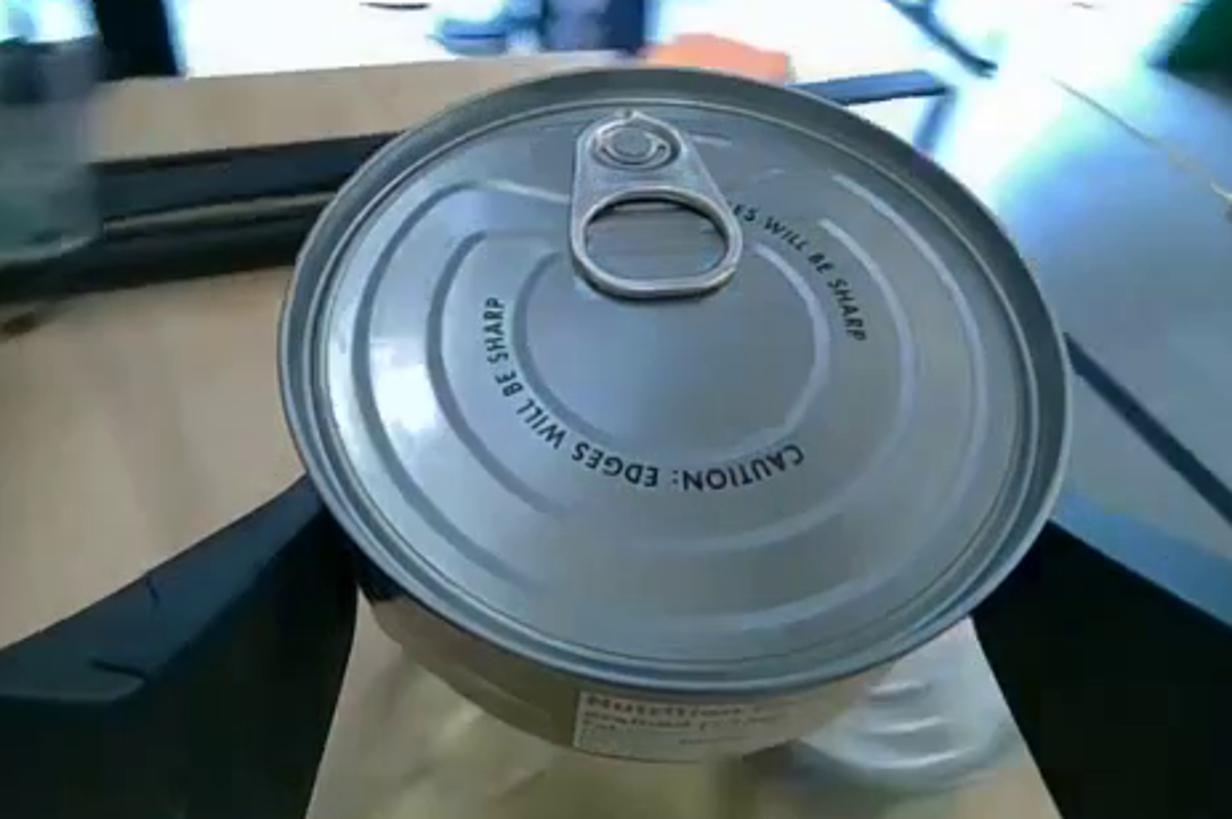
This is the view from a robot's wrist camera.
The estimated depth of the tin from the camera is nine centimetres.
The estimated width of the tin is eight centimetres.
